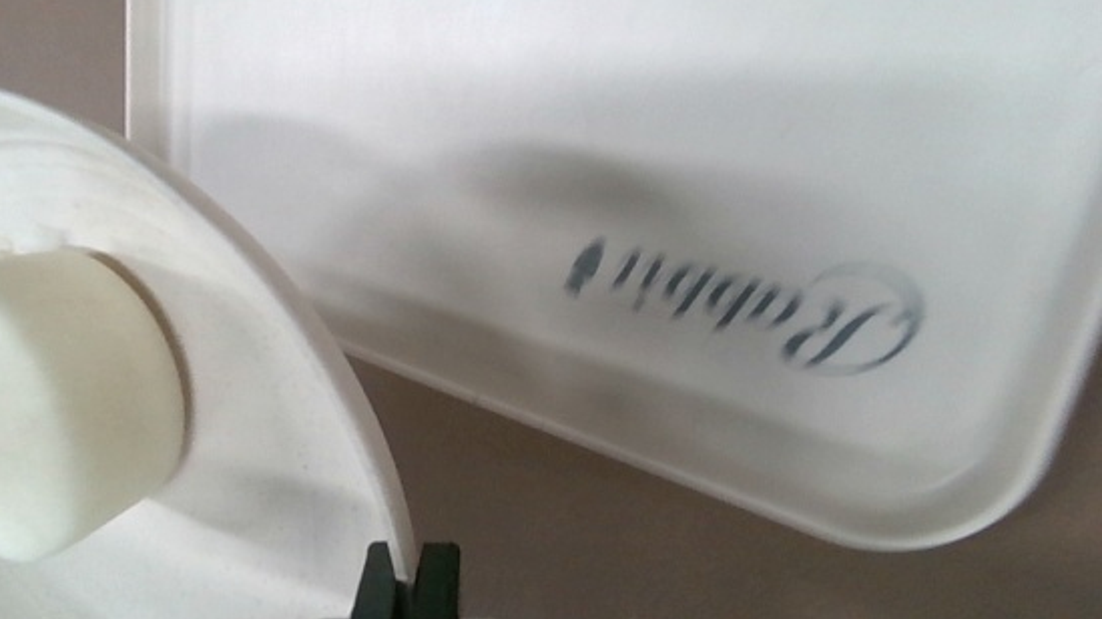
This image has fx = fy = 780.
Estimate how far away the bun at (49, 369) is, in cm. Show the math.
Physical span: about 6.2 cm
Endpoints: (17, 253), (94, 530)
Span in the image = sqrt((94 - 17)^2 + (530 - 253)^2) = 288 px
Depth = focal length * physical span / span in the image = 780 * 6.2 / 288 = 16.8 cm
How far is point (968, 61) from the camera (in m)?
0.161
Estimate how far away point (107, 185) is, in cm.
16.2
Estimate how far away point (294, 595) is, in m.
0.185
